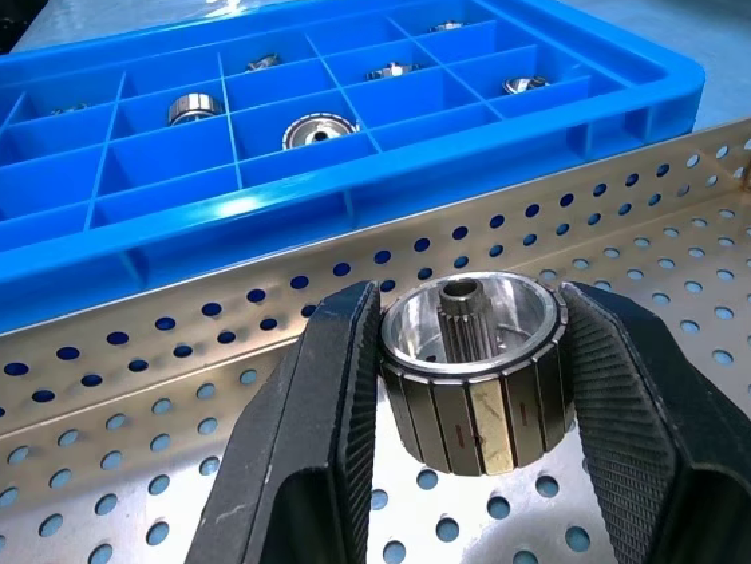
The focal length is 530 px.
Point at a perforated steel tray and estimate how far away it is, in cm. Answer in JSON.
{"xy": [715, 225], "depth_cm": 22.0}
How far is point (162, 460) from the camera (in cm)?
16.2
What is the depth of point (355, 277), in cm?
18.9
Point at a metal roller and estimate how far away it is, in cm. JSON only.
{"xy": [474, 366], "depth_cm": 8.4}
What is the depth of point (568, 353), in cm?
9.3
